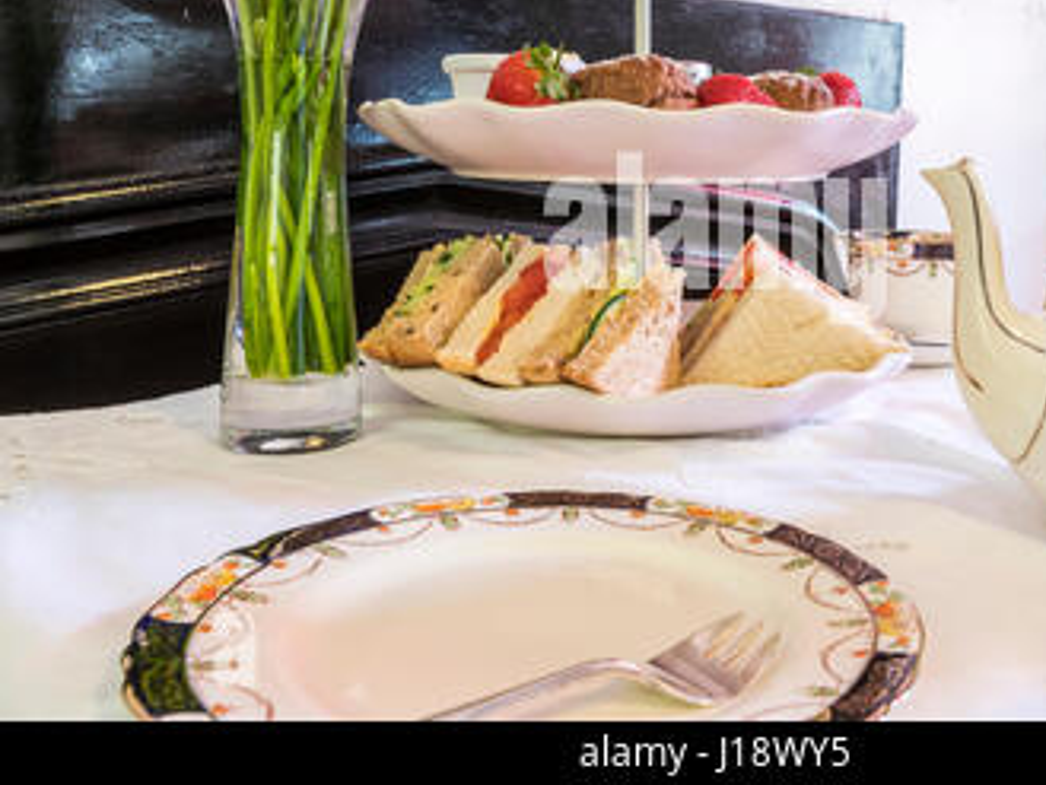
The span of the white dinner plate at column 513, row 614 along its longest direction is 19.4 cm.
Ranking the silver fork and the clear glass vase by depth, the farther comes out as the clear glass vase.
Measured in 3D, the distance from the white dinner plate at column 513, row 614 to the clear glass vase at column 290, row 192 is 22.1 cm.
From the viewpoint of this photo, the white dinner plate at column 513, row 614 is 39.4 cm away.
